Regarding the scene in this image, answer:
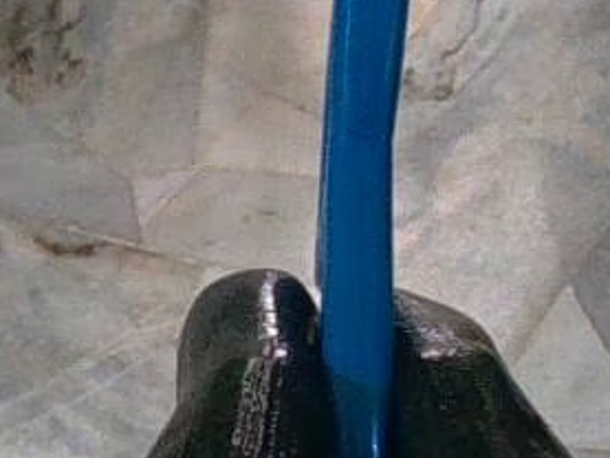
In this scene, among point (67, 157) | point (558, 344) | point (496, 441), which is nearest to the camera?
point (496, 441)

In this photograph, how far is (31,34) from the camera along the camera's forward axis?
45.67 inches

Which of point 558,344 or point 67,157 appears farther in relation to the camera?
point 67,157

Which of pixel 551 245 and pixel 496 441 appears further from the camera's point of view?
pixel 551 245

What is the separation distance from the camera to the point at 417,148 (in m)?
0.989

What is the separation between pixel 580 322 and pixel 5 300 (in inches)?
23.59

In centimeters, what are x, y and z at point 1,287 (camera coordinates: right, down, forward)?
(-33.7, 6.5, 96.8)

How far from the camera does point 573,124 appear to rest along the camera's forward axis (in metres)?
0.974

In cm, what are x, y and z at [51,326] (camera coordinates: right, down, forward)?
(-27.1, 10.4, 93.4)

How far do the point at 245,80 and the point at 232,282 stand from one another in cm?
99.3

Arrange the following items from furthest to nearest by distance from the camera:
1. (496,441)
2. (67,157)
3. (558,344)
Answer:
(67,157), (558,344), (496,441)

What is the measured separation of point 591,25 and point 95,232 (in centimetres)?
61.0

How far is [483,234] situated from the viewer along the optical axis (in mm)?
922

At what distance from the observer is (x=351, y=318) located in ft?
0.248

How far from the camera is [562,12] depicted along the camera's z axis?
105.3 cm

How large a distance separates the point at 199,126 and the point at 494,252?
36.9cm

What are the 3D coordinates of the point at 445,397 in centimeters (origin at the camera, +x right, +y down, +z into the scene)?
(1.1, 1.3, 7.1)

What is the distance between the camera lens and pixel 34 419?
2.900ft

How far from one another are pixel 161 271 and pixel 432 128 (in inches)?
13.30

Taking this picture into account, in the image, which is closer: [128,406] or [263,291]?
[263,291]

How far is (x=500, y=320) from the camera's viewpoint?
86.9 cm

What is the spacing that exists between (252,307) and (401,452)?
0.020m

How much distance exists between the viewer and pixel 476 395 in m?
0.072
